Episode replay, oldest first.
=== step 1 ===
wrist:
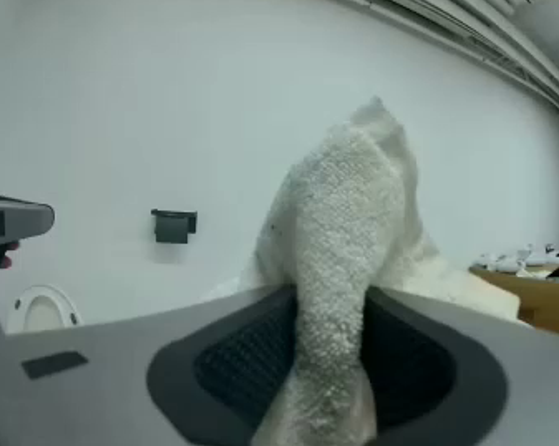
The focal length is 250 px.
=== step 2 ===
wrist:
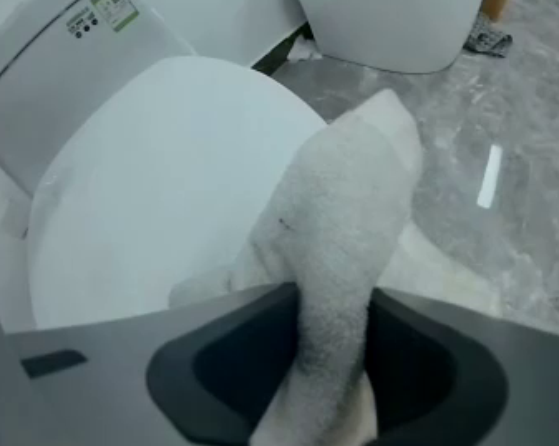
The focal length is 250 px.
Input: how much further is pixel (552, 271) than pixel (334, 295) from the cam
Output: 26.8 centimetres
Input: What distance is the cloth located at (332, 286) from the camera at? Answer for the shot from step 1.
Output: 10.3 centimetres
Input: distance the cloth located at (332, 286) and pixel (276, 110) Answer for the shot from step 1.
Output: 123.2 centimetres
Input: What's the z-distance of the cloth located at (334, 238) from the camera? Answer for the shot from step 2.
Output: 10.3 centimetres
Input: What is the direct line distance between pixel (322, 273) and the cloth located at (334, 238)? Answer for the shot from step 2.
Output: 1.5 centimetres
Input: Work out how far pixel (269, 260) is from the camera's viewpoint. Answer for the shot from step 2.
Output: 12.5 centimetres
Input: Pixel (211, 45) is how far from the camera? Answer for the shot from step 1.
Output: 106.6 centimetres
